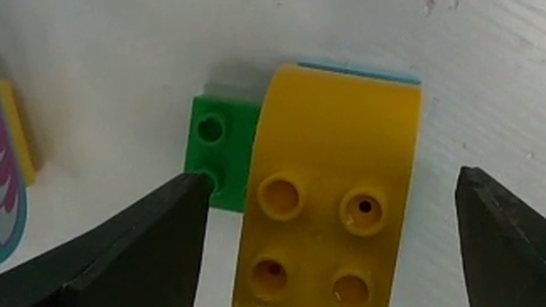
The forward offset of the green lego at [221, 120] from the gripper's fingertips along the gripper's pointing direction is 0.033 meters.
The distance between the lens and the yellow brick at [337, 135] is 0.142 meters.
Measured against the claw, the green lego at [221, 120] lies left.
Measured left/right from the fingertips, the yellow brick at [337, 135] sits 0.002 meters right.
